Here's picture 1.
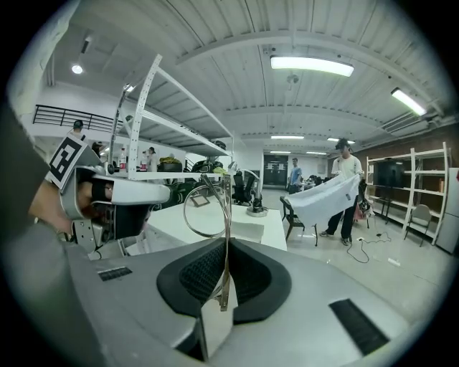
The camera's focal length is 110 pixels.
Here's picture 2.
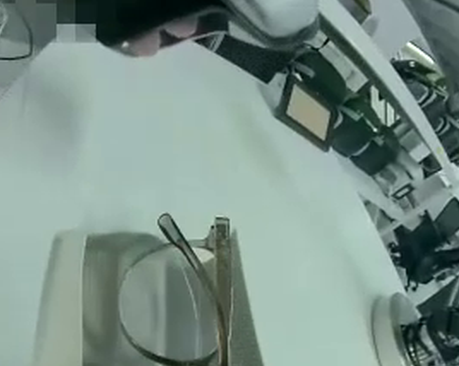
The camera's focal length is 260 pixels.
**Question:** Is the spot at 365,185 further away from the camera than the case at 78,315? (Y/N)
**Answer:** Y

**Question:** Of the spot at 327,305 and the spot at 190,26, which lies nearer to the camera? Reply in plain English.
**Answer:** The spot at 190,26, by the look of it.

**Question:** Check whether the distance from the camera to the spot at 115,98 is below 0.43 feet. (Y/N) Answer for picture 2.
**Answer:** N

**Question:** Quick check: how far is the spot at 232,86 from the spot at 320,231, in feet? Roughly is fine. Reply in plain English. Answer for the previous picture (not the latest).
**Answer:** Somewhere around 11 feet.

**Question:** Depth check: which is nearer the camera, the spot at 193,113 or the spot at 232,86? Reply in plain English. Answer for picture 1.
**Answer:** The spot at 193,113 sits closer.

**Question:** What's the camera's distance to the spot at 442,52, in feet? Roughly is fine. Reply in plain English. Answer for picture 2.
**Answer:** Estimated at 4 feet.

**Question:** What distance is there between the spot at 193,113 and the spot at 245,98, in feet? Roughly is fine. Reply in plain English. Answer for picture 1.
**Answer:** Around 6 feet.

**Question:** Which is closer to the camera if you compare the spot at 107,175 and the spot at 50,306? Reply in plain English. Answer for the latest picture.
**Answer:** Should be the spot at 50,306.

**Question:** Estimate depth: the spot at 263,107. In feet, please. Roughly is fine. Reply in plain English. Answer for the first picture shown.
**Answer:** 8 feet or so.

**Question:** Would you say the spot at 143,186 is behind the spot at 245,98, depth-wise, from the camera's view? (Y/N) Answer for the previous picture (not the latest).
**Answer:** N

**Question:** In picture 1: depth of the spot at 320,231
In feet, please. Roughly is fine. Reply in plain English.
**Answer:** 6 feet or so.

